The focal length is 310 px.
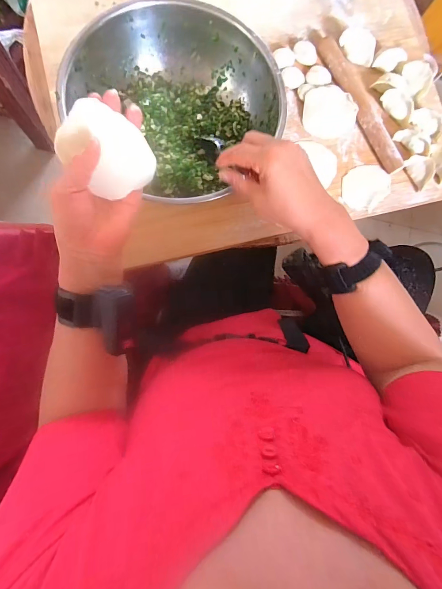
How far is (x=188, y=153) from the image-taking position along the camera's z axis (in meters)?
0.418

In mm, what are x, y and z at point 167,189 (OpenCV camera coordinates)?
(-70, -136, 397)

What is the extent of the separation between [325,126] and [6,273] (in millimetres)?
596

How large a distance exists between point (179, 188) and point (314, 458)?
1.112ft

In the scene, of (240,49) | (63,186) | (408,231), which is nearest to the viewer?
(63,186)

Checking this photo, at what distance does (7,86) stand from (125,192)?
0.660 meters

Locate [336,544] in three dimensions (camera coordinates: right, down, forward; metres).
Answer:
(0.067, 0.145, 0.178)

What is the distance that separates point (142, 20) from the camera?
1.387 feet

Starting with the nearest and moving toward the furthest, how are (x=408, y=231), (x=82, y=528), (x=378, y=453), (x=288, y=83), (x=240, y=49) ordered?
1. (x=82, y=528)
2. (x=378, y=453)
3. (x=240, y=49)
4. (x=288, y=83)
5. (x=408, y=231)

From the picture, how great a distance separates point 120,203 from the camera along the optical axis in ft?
1.010

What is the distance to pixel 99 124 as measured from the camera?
0.283 meters

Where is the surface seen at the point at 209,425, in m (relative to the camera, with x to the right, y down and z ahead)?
(-0.010, 0.110, 0.259)

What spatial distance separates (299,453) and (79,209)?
28.3cm

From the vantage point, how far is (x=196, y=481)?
209 mm

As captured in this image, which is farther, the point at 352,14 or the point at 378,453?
the point at 352,14

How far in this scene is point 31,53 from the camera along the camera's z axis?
0.483m

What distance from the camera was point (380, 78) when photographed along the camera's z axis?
0.514 metres

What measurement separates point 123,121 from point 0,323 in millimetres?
440

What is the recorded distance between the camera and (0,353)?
1.750ft

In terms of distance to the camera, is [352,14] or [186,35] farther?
[352,14]

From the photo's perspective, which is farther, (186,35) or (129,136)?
(186,35)

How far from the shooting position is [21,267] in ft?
1.777

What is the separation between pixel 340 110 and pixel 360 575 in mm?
576
